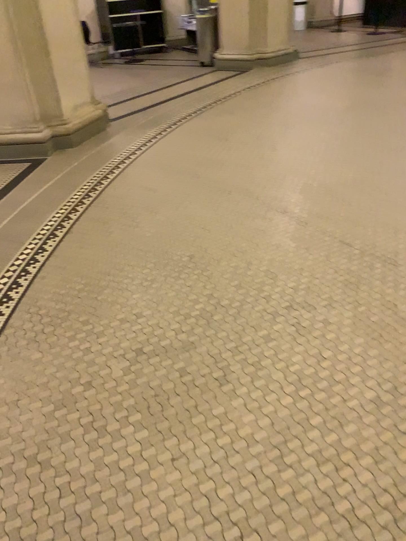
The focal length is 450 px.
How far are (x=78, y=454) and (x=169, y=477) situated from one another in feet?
1.06

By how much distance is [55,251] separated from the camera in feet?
8.74

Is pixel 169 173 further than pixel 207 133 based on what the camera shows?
No

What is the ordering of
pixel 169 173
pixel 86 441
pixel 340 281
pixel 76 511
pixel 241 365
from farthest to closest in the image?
pixel 169 173 > pixel 340 281 > pixel 241 365 > pixel 86 441 > pixel 76 511

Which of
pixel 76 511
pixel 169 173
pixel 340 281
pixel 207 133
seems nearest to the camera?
pixel 76 511

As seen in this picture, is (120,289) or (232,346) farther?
(120,289)

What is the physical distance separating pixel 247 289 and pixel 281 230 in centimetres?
65

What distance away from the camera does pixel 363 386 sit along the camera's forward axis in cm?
163

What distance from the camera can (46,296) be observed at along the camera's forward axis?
2.27 metres

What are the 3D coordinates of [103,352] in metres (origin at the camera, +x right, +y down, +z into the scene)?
(-0.41, 0.37, 1.88)

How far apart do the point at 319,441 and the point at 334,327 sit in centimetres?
59

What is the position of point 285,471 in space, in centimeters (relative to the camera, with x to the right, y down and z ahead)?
(26, 63, 137)

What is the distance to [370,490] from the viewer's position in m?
1.31

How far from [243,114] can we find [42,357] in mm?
3827

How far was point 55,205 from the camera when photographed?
10.7ft

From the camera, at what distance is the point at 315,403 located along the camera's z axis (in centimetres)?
158

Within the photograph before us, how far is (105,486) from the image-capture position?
1375mm

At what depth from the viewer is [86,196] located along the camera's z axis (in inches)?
132

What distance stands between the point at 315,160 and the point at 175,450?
2.81m

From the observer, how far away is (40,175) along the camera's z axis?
380cm

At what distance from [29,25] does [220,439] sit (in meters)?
3.94

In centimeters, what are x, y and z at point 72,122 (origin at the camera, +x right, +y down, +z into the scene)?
(-132, -144, 453)

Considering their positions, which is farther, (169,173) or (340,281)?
(169,173)
